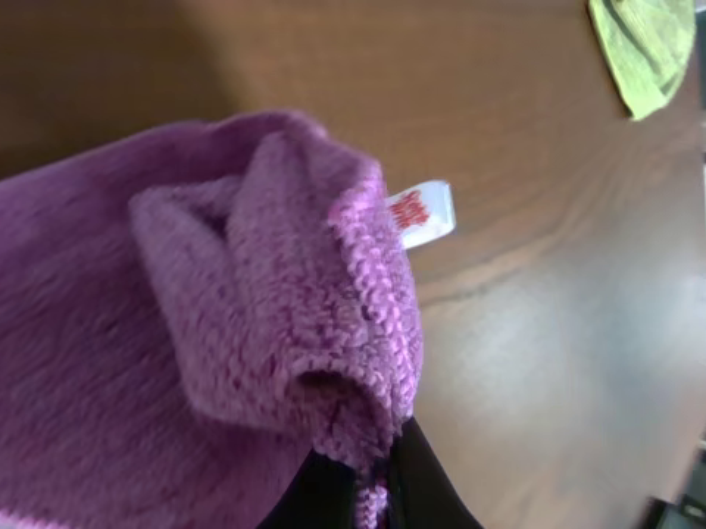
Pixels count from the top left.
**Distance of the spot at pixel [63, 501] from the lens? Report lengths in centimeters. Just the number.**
16.0

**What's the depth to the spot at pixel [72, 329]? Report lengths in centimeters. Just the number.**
16.2

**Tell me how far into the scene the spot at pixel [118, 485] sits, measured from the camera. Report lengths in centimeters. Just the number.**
16.3

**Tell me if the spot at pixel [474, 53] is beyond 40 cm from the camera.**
nope

